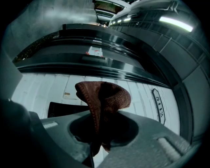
Q: How far does the camera sit from the surface at (120,48) in m?
A: 0.915
Q: How far into the scene is the surface at (108,45), counting from the camera in m?
A: 0.845
Q: In this image, which is closer: the surface at (77,54) or the surface at (122,99)?
A: surface at (122,99)
Q: What's the camera depth reading for the surface at (78,89) in m?
A: 0.080
Q: Tell me how far into the scene the surface at (121,56) sits, measured from the camera. [m]
A: 0.905
